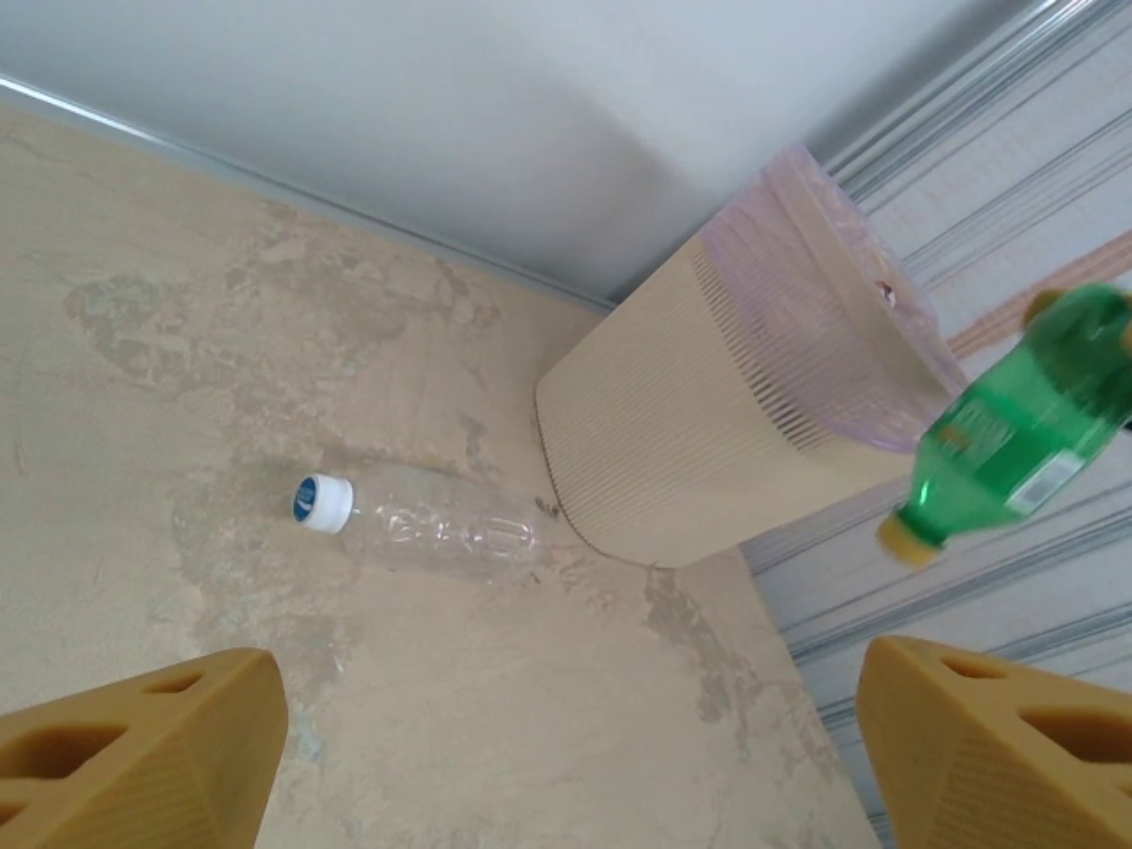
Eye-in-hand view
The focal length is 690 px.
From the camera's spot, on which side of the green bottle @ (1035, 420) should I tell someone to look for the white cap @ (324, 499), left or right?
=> left
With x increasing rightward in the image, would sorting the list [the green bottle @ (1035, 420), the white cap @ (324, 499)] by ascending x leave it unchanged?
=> no
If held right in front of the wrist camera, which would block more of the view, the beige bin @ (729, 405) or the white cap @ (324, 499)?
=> the beige bin
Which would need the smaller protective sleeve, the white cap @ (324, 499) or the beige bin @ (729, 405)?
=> the white cap
